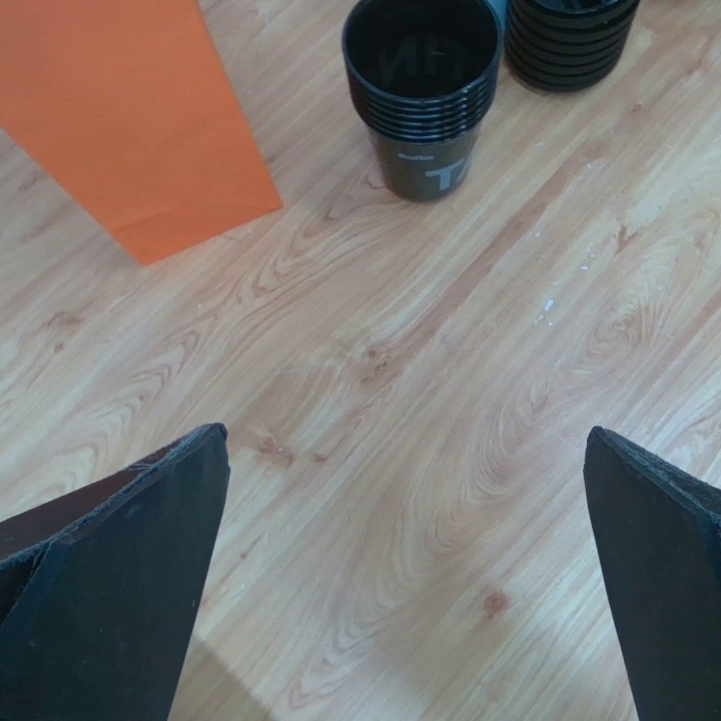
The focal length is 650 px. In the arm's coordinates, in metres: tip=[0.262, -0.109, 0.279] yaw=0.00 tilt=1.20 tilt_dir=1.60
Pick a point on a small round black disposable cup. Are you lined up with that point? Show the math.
Small round black disposable cup: at (423, 46)
Where the gripper would land, going straight down: (438, 536)
Error right in the image ~ -0.006 m
Error up in the image ~ 0.295 m
Image right, in the arm's axes = (cos(yaw), sin(yaw)) = (cos(0.00), sin(0.00)) = (1.000, 0.000)
Image up, in the arm's axes = (-sin(yaw), cos(yaw)) = (0.000, 1.000)
Move = error right * image right + error up * image up = -0.006 * (1.000, 0.000) + 0.295 * (0.000, 1.000) = (-0.006, 0.295) m
New position = tip + move = (0.262, -0.109) + (-0.006, 0.295) = (0.256, 0.186) m
Length of the move = sqrt((-0.006)**2 + 0.295**2) = 0.295 m
Lined up (within 0.02 m)? 0.295 >= 0.02, so no
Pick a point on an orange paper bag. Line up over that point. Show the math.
Orange paper bag: at (93, 73)
Where the gripper would land, going straight down: (438, 536)
Error right in the image ~ -0.161 m
Error up in the image ~ 0.203 m
Image right, in the arm's axes = (cos(yaw), sin(yaw)) = (cos(0.00), sin(0.00)) = (1.000, 0.000)
Image up, in the arm's axes = (-sin(yaw), cos(yaw)) = (0.000, 1.000)
Move = error right * image right + error up * image up = -0.161 * (1.000, 0.000) + 0.203 * (0.000, 1.000) = (-0.161, 0.203) m
New position = tip + move = (0.262, -0.109) + (-0.161, 0.203) = (0.101, 0.094) m
Length of the move = sqrt((-0.161)**2 + 0.203**2) = 0.259 m
Lined up before the move (within 0.02 m)? 0.259 >= 0.02, so no
